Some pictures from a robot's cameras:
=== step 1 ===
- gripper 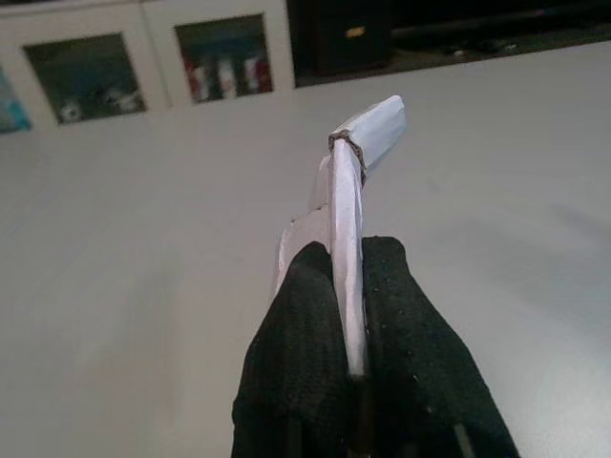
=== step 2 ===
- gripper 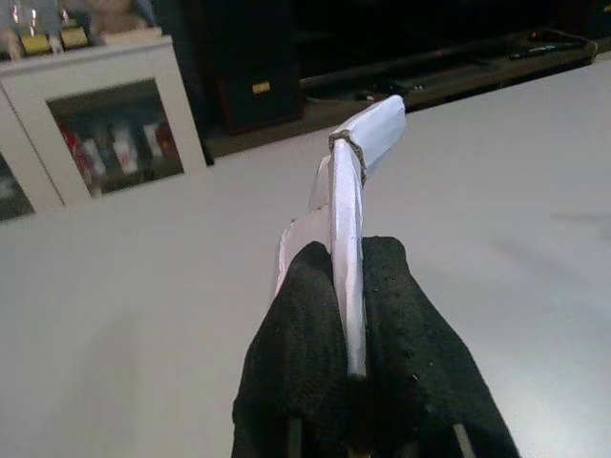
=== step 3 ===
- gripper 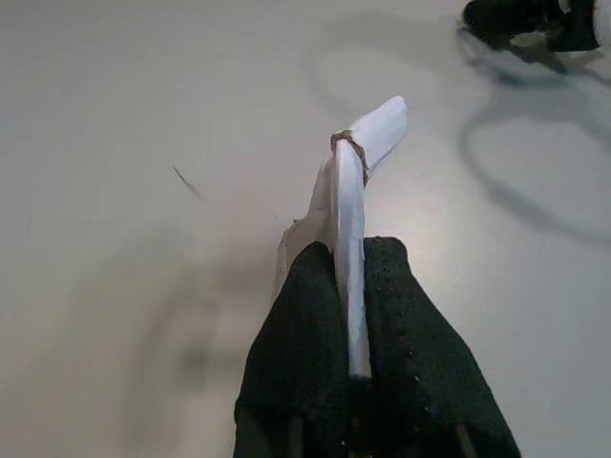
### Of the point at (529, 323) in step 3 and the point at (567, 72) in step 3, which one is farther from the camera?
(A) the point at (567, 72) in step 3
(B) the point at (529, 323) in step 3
(A)

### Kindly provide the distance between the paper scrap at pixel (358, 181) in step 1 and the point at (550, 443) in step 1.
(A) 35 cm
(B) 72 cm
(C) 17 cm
(C)

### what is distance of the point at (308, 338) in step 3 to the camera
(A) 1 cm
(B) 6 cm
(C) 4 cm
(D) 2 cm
(B)

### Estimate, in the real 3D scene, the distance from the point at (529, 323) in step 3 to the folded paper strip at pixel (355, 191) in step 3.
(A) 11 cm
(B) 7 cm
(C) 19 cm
(A)

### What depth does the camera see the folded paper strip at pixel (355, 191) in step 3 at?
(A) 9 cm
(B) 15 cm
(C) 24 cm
(A)

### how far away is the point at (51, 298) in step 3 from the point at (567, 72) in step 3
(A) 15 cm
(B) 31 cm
(B)

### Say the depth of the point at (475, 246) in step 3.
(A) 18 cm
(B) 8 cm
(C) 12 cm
(A)

